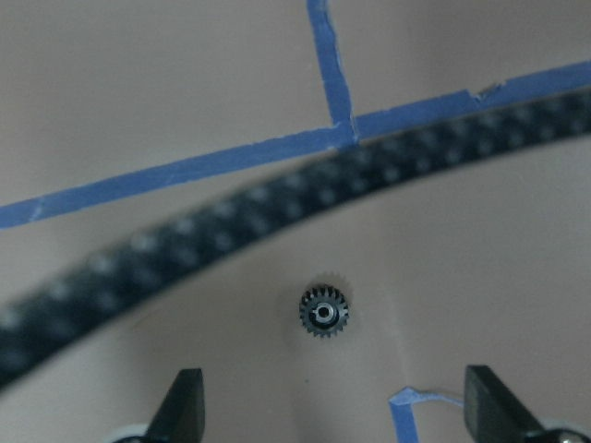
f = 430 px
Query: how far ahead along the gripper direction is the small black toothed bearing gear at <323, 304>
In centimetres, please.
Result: 3.1 centimetres
